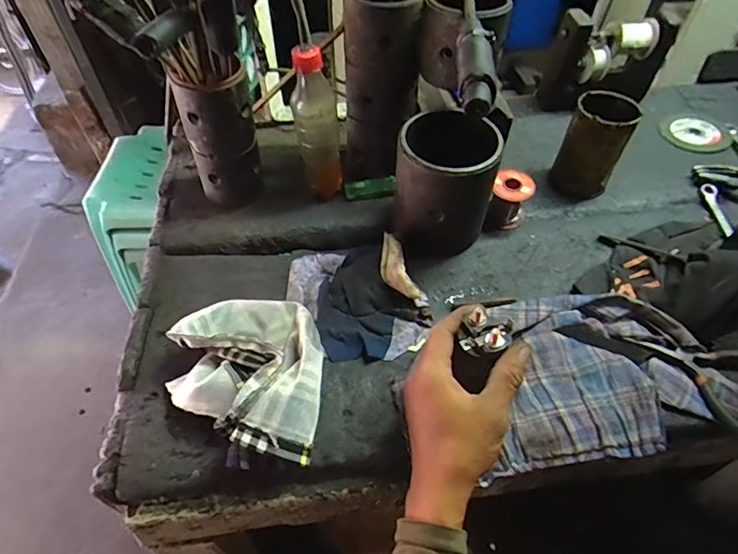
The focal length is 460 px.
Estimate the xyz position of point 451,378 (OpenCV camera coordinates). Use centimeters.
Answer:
(6.6, 8.2, 36.9)

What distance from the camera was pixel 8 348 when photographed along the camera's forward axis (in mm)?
1517

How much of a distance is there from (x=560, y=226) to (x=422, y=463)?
379 mm

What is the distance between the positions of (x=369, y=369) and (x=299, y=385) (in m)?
0.114

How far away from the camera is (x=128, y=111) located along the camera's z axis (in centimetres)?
205.1

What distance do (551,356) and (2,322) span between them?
73.51 inches

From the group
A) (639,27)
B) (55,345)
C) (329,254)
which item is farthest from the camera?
(55,345)

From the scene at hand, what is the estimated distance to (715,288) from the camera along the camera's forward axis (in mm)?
459

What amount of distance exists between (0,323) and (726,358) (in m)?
2.014

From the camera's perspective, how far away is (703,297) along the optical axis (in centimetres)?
46.4

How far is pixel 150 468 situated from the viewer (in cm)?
40.0

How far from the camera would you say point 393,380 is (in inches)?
18.34

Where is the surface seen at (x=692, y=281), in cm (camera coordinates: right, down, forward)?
(32.3, 0.4, 45.9)

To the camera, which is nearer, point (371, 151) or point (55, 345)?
point (371, 151)

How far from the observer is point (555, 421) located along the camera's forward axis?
433 millimetres

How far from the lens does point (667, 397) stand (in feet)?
1.444

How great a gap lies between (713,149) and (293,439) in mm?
769

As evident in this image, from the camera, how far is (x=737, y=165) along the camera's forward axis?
0.667 metres

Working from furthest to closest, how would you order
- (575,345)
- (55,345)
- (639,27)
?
(55,345)
(639,27)
(575,345)

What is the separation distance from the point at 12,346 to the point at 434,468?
1705 millimetres

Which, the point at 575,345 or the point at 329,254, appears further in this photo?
the point at 329,254

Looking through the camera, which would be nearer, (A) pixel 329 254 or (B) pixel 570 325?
(B) pixel 570 325

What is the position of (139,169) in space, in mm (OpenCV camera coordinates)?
(-619, -290, 1239)
